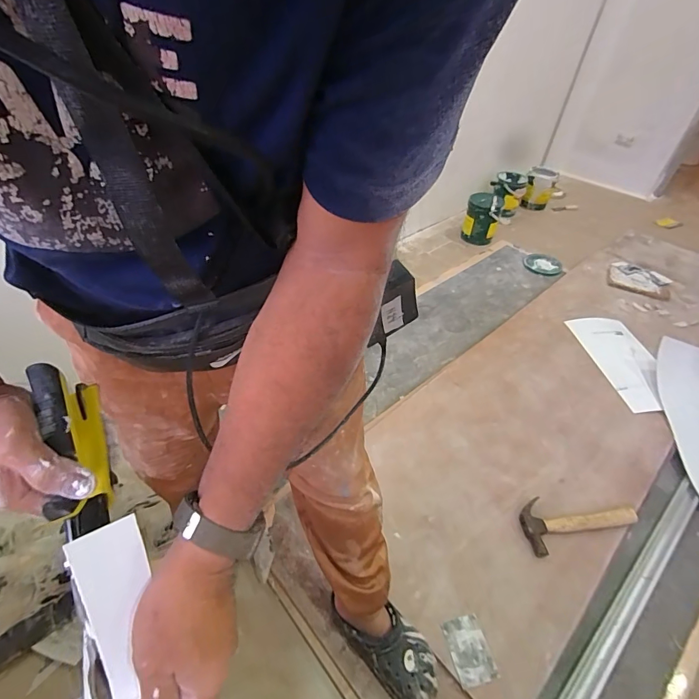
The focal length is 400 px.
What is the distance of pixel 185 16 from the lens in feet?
0.471

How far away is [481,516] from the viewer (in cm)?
101.5

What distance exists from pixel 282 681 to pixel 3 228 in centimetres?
91.5

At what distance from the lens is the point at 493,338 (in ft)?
4.965

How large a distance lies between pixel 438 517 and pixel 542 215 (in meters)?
2.040

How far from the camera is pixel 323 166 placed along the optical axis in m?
0.199

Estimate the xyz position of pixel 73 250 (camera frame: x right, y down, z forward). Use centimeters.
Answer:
(-16.7, -6.0, 23.6)

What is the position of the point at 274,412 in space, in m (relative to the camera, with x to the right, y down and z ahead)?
(-0.048, 0.040, 0.258)

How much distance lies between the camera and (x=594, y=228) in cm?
228.7

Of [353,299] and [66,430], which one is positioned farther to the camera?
[66,430]

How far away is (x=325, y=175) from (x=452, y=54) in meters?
0.074

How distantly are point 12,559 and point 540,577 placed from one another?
1.151m

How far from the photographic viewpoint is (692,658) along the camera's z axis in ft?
2.838

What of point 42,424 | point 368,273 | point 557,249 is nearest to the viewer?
point 368,273

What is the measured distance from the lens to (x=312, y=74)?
0.163 m

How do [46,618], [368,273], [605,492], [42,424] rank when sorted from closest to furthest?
1. [368,273]
2. [42,424]
3. [46,618]
4. [605,492]

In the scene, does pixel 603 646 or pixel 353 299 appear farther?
pixel 603 646

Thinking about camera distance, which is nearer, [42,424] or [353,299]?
[353,299]

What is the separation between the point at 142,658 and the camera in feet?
0.814

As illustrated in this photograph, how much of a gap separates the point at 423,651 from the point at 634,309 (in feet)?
5.075

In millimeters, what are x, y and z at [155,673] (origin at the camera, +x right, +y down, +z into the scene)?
(-117, 194, 247)

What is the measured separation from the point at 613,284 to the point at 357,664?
1.770 meters

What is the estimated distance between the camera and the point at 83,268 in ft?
0.834
